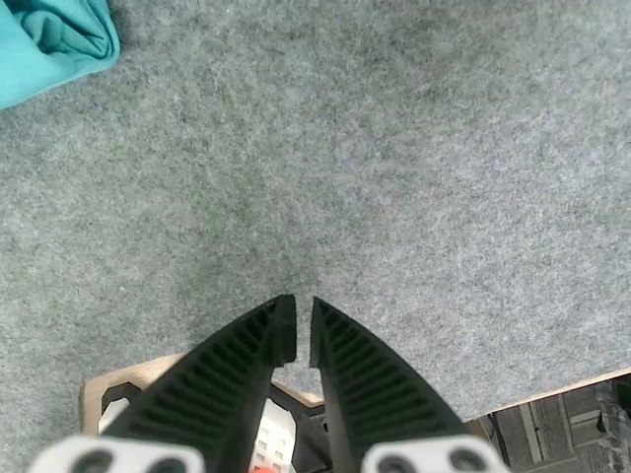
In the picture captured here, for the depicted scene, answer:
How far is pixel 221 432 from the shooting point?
8.3 cm

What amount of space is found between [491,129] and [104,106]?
16.6 centimetres

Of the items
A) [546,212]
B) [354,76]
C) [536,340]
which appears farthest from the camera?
[536,340]

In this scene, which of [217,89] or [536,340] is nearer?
[217,89]

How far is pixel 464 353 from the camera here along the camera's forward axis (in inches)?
9.24

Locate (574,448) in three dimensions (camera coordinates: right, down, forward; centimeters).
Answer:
(71.2, 60.4, 126.8)

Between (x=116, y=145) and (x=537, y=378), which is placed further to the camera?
(x=537, y=378)

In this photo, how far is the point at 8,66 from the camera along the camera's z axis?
0.488ft

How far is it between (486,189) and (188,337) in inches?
6.35

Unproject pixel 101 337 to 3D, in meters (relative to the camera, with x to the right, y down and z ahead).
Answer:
(-0.114, 0.051, 0.227)

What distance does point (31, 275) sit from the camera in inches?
8.44

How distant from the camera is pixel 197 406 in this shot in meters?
0.088

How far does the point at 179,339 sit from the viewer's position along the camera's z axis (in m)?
0.225

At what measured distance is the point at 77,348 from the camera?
23.0 cm

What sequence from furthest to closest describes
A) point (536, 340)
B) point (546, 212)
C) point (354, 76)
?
point (536, 340) > point (546, 212) > point (354, 76)

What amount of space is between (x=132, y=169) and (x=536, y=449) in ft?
4.662

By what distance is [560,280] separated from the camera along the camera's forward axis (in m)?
0.222

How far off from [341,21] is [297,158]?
0.058 meters

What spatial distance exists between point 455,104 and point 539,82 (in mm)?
36

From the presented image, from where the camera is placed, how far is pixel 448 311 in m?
0.226

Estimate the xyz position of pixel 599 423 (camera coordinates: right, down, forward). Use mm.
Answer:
(772, 522, 1246)

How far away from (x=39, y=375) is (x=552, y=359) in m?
0.273

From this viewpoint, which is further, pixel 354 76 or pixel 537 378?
pixel 537 378
